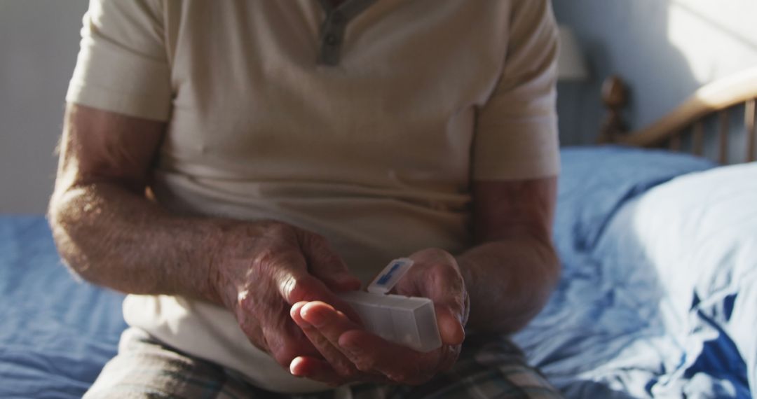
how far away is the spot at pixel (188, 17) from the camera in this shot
4.5ft.

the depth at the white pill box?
3.5ft.

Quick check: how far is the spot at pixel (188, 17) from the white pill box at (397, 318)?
1.7ft.

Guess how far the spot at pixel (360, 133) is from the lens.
4.6ft.

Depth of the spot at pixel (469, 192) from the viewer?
5.2ft.

